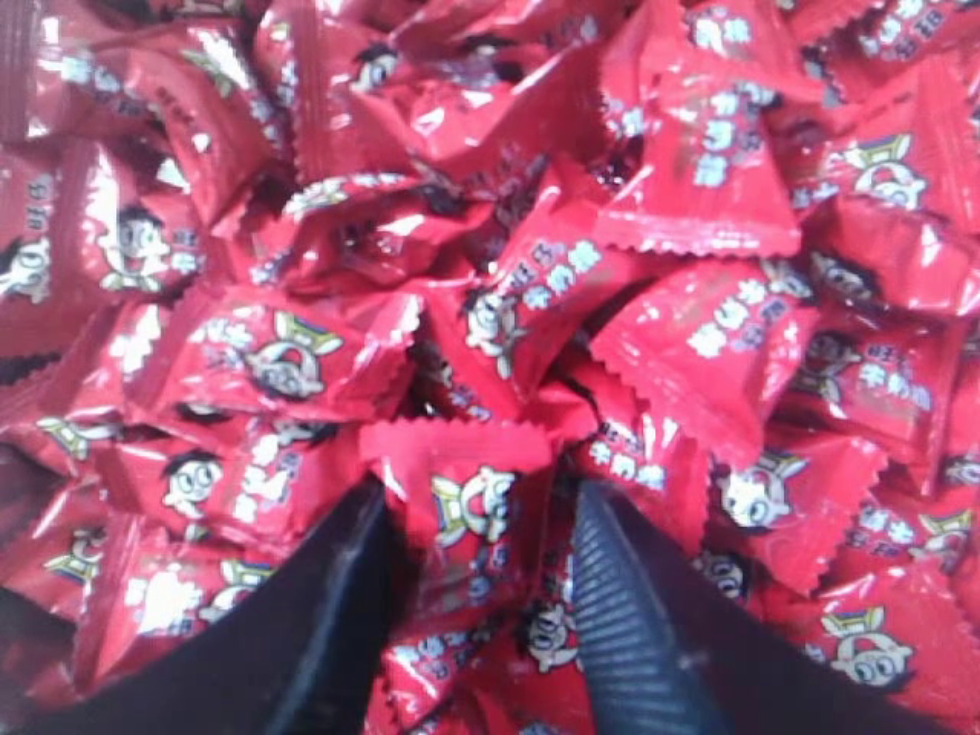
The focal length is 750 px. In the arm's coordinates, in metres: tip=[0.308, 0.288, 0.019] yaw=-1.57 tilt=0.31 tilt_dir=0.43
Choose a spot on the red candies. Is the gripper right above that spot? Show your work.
Red candies: at (689, 201)
Spot straight below the gripper: (483, 536)
Error right in the image ≈ 0.030 m
Error up in the image ≈ 0.053 m
Image right, in the arm's axes = (cos(yaw), sin(yaw)) = (cos(-1.57), sin(-1.57)) = (0.001, -1.000)
Image up, in the arm's axes = (-sin(yaw), cos(yaw)) = (1.000, 0.001)
Move = error right * image right + error up * image up = 0.030 * (0.001, -1.000) + 0.053 * (1.000, 0.001) = (0.053, -0.030) m
Goal = tip + move = (0.308, 0.288) + (0.053, -0.030) = (0.361, 0.258) m
Distance to move = sqrt(0.053^2 + (-0.030)^2) = 0.061 m
Lined up (within 0.02 m)? 0.061 >= 0.02, so no
